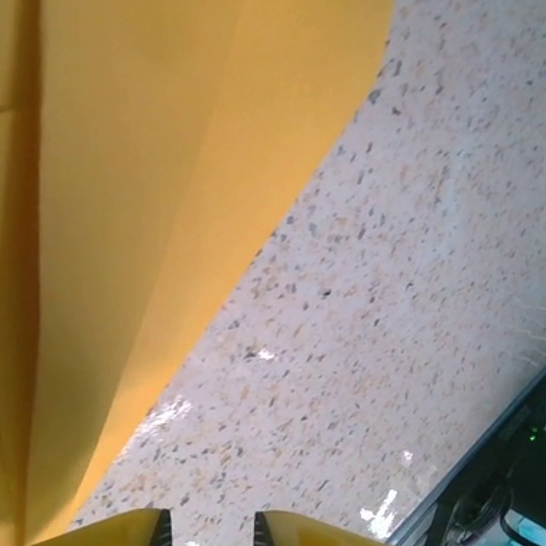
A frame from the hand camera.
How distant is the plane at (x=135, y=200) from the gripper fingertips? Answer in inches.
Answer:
approx. 2.2 in
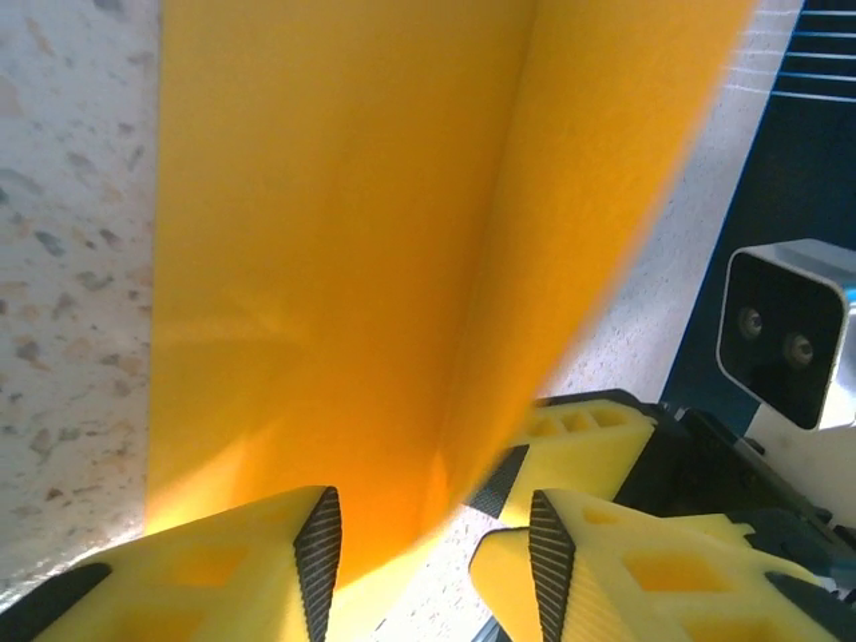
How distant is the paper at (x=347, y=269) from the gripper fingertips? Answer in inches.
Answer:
approx. 2.0 in
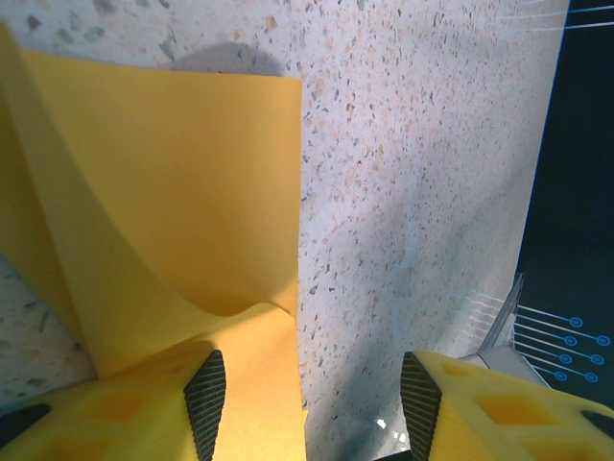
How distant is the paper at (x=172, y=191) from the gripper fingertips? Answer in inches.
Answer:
approx. 2.1 in
